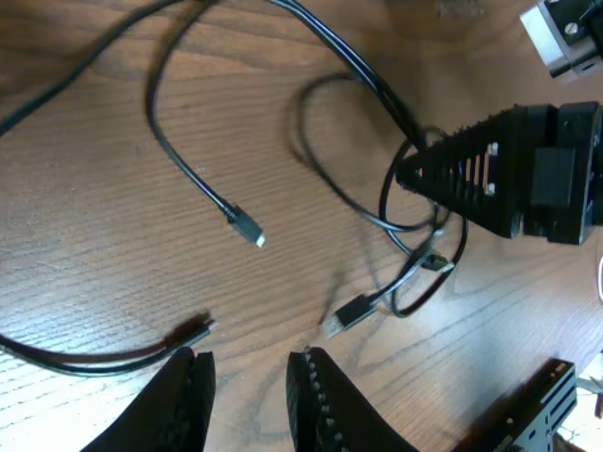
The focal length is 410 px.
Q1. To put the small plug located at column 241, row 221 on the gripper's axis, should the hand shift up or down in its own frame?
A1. down

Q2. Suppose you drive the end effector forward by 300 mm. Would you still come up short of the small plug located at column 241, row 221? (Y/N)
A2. N

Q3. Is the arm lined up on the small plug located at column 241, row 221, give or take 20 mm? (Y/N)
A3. N

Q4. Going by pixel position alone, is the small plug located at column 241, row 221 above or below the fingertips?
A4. above

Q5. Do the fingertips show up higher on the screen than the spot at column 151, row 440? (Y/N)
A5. Y

